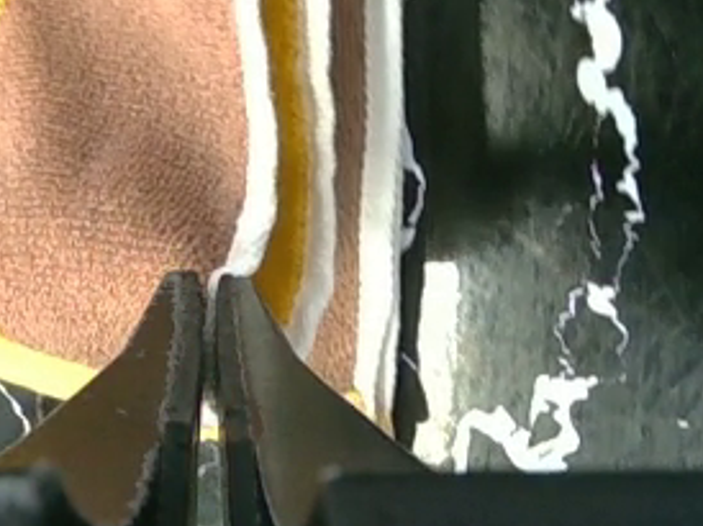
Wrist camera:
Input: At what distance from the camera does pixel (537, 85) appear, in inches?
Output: 6.8
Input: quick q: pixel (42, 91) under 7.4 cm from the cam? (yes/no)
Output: no
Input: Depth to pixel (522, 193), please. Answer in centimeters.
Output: 18.0
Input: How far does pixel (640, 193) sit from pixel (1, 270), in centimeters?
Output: 10.9
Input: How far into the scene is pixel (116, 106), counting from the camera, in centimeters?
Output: 16.7
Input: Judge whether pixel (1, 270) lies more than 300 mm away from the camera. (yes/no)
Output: no
